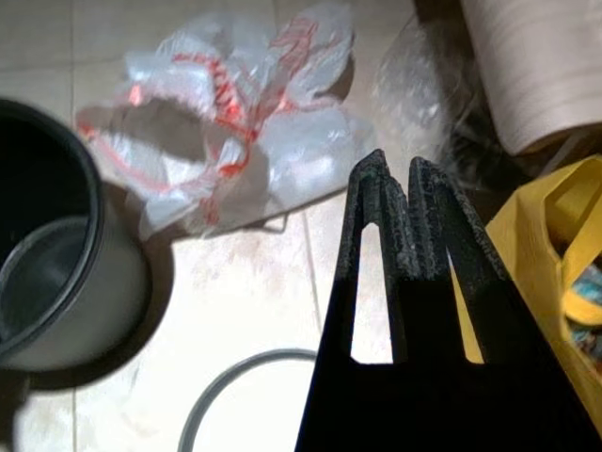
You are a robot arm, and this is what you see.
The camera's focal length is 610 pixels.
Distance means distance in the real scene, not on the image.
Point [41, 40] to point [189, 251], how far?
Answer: ~0.393 m
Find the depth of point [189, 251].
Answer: ~0.809 m
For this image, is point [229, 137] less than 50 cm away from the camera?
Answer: Nope
